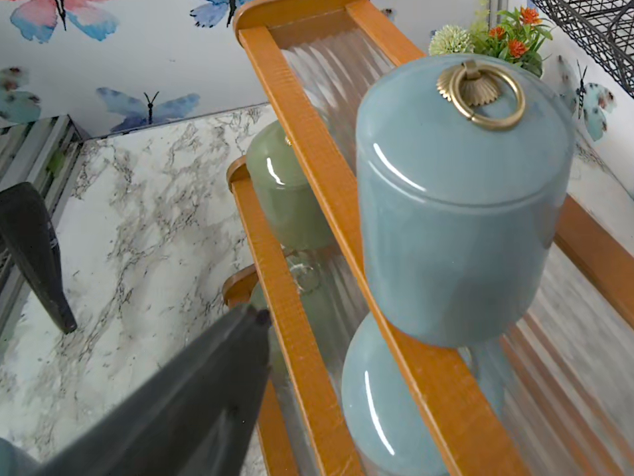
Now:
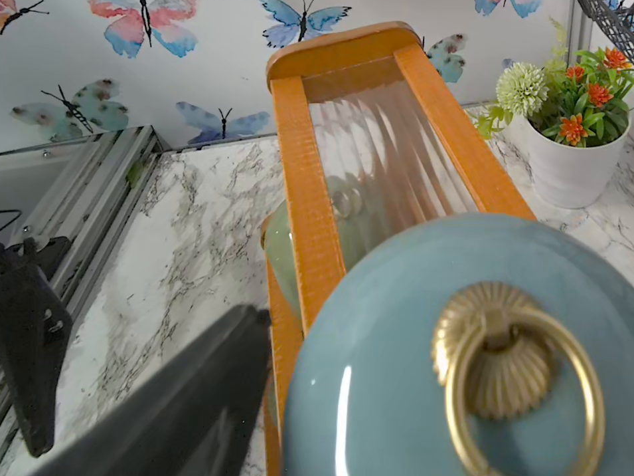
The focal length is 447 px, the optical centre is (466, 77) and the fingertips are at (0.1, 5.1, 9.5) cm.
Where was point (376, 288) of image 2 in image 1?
[393, 79]
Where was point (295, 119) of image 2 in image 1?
[270, 56]
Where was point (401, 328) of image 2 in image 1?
[413, 87]
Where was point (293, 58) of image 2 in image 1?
[257, 10]
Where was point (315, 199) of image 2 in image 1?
[302, 107]
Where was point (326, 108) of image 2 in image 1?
[292, 53]
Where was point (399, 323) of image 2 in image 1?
[411, 91]
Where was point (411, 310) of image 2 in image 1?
[417, 82]
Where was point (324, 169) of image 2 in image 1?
[304, 91]
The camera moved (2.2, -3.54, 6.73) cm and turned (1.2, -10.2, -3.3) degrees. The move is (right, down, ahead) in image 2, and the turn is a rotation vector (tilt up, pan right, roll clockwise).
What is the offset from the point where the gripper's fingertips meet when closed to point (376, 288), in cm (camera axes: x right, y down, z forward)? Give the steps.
Same point in image 1: (393, 79)
Lens distortion: small
Without the rotation = (393, 79) rotated by (-1.2, 10.2, 3.3) degrees = (473, 86)
Disparity in y = 86 − 288 = -202 px
Pixels from centre = 86 − 77 = 9 px
Depth = (focal length × move down − pixels from centre × move ahead) ÷ disparity = (447 × (-3.54) − 9 × 6.73) ÷ (-202) = (-1582.38 − 60.57) ÷ (-202) = -1642.95 ÷ (-202) = 8.1 cm
Right of the camera ≈ -1.6 cm
Down from the camera ≈ 3.6 cm
Offset = (right, down, depth) − fingertips = (-1.6, 3.6, 8.1) − (0.1, 5.1, 9.5) = (-1.7, -1.5, -1.4) cm
Between the fingers? no
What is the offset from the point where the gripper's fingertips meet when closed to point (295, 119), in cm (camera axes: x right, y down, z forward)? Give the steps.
Same point in image 1: (270, 56)
Lens distortion: small
Without the rotation = (270, 56) rotated by (-1.2, 10.2, 3.3) degrees = (360, 58)
Disparity in x = 360 − 295 = 65 px
Pixels from centre = 360 − 466 = -106 px
Depth = (focal length × move right − pixels from centre × move ahead) ÷ disparity = (447 × 2.2 − (-106) × 6.73) ÷ 65 = (983.4 − (-713.38)) ÷ 65 = 1696.78 ÷ 65 = 26.1 cm
Right of the camera ≈ -10.1 cm
Down from the camera ≈ 2.3 cm
Offset = (right, down, depth) − fingertips = (-10.1, 2.3, 26.1) − (0.1, 5.1, 9.5) = (-10.2, -2.8, 16.6) cm
Between the fingers? no
